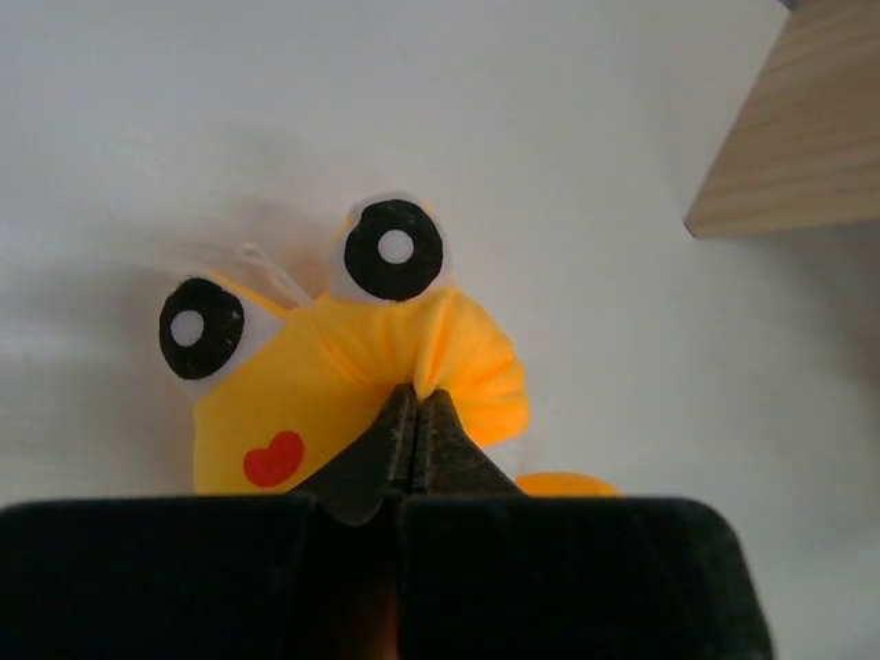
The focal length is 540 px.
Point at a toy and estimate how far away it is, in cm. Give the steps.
Location: (289, 384)
Opposite edges: (184, 386), (483, 310)
Span in pixels = √((483 − 184)² + (386 − 310)²) = 309 px
Physical span ≈ 8.5 cm
Depth = focal length × physical span ÷ span in pixels = 540 × 8.5 ÷ 309 = 14.9 cm
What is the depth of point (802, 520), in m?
0.397
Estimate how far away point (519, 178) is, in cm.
24.6
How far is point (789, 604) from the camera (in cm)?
39.3
